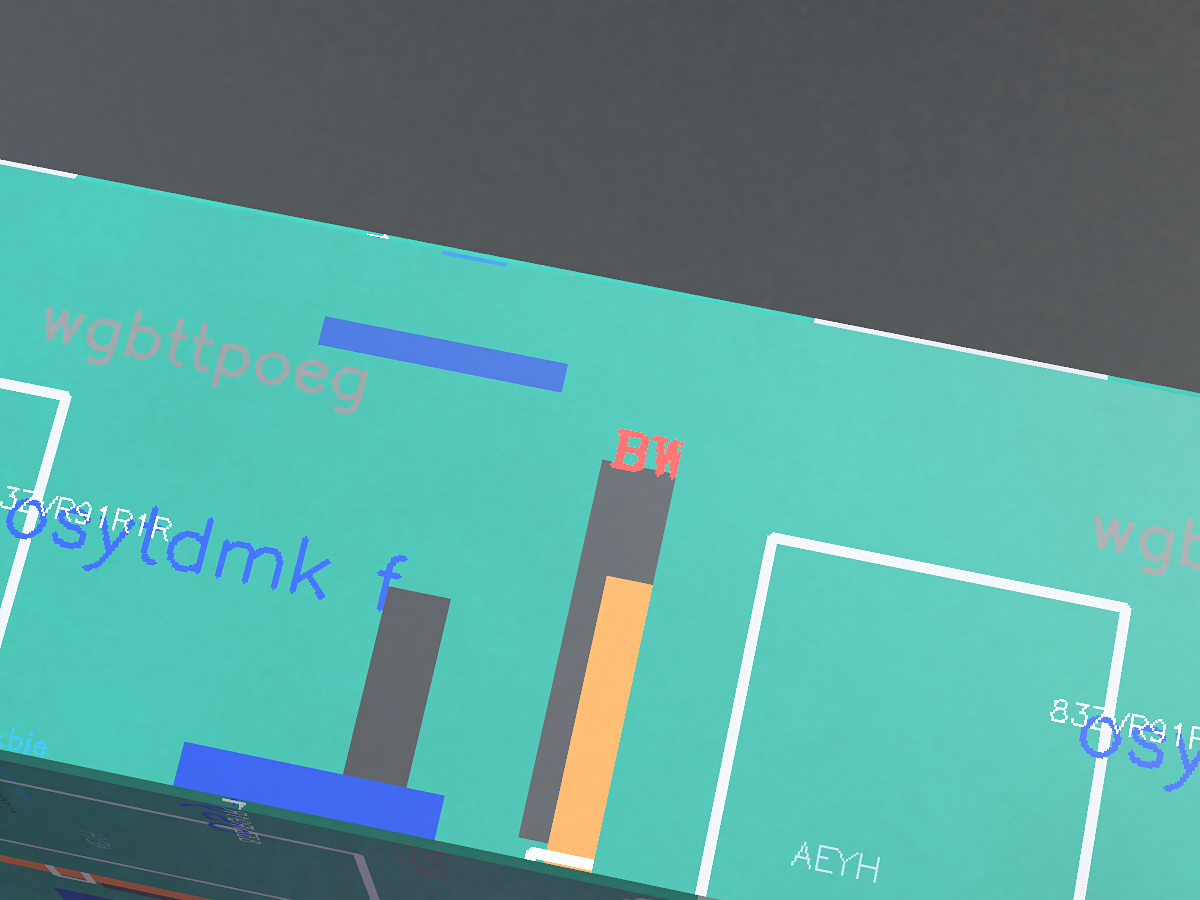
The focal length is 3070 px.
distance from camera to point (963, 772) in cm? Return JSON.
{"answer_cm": 28.0}
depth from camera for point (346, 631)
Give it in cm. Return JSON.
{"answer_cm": 28.5}
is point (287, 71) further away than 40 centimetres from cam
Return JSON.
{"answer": true}
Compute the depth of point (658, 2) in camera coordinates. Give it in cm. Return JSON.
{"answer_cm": 62.5}
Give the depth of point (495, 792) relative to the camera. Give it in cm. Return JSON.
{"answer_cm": 28.0}
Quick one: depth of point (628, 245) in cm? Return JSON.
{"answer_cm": 60.8}
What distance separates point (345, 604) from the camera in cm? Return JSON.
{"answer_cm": 28.6}
